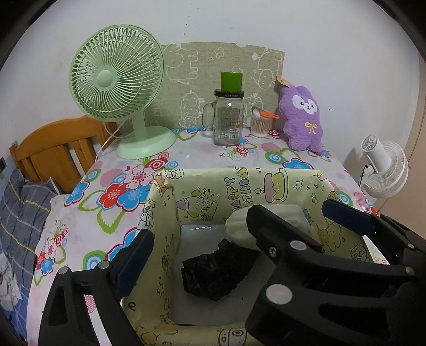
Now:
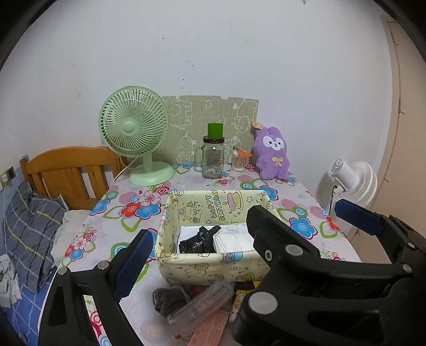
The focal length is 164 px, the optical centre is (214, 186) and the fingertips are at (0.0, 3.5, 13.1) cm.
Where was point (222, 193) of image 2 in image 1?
[256, 174]
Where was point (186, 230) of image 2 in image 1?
[191, 233]
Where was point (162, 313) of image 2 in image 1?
out of view
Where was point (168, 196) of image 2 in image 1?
[155, 183]
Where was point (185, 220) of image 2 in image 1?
[188, 218]
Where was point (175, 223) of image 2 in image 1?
[171, 226]
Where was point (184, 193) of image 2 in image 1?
[184, 174]
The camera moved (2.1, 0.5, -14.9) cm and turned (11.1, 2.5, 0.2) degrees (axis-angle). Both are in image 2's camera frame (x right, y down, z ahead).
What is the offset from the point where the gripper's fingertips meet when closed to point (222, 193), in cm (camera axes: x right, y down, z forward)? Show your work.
In image 1: (256, 174)
Lens distortion: small
Corrected for the turn = (256, 174) rotated by (-11.1, -2.5, -0.2) degrees = (249, 206)
Parallax in x = 249 - 222 = 27 px
Pixels from centre = 249 - 214 = 35 px
Depth = (focal length * move right - pixels from centre * move ahead) / parallax = (164 * 2.1 - 35 * (-14.9)) / 27 = (344.4 - (-521.5)) / 27 = 865.9 / 27 = 32.1 cm
Right of the camera = (x - centre x) * depth / focal length = (222 - 214) * 32.1 / 164 = 1.6 cm
Down from the camera = (y - centre y) * depth / focal length = (193 - 186) * 32.1 / 164 = 1.4 cm
Offset = (right, down, depth) - fingertips = (1.6, 1.4, 32.1) - (0.0, 3.5, 13.1) = (1.6, -2.1, 19.0) cm
Between the fingers? no
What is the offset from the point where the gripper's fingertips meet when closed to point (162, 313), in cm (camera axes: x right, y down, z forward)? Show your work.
In image 1: out of view, so can't triangulate
Depth ≈ 16.8 cm
Right of the camera ≈ -7.3 cm
Down from the camera ≈ 17.6 cm
Offset = (right, down, depth) - fingertips = (-7.3, 17.6, 16.8) - (0.0, 3.5, 13.1) = (-7.3, 14.1, 3.7) cm
Between the fingers? no
